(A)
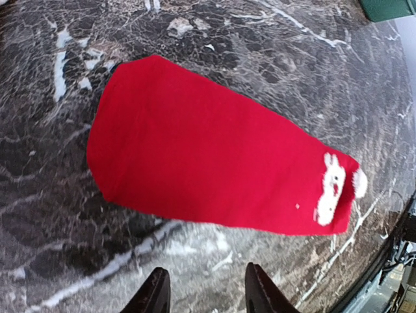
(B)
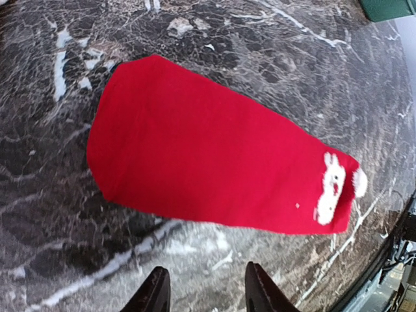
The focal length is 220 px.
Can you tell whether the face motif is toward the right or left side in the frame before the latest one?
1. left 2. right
2
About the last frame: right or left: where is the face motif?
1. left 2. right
2
